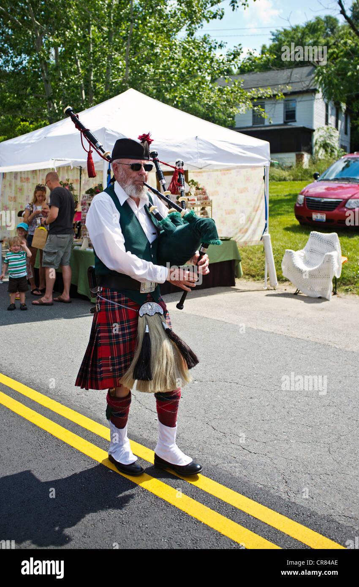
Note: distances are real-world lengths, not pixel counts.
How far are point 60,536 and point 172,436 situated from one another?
841 mm

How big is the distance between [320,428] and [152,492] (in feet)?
4.65

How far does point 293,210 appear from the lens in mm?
15391

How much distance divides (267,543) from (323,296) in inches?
238

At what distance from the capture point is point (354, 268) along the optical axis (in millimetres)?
9297

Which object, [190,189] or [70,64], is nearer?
[190,189]

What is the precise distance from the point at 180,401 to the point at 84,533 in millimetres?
1812

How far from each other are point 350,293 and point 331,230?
14.7ft

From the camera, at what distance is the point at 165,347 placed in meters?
2.89

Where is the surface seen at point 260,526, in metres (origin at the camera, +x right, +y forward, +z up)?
(0.41, 2.63, -1.18)

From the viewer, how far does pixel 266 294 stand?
864 cm

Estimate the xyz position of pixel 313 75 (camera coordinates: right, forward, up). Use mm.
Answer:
(8617, 33375, 14062)

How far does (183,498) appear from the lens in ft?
9.46

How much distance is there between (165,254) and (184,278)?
0.21m

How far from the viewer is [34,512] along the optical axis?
2762 millimetres

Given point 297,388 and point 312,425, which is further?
point 297,388

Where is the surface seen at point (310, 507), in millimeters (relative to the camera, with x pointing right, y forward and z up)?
(709, 2807, -1160)

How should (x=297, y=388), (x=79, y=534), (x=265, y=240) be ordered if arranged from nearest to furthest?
(x=79, y=534) → (x=297, y=388) → (x=265, y=240)

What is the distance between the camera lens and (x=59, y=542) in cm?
251

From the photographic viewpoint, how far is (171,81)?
15.2 m

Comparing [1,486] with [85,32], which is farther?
[85,32]

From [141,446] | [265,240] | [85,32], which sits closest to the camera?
[141,446]

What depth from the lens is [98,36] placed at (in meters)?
14.8
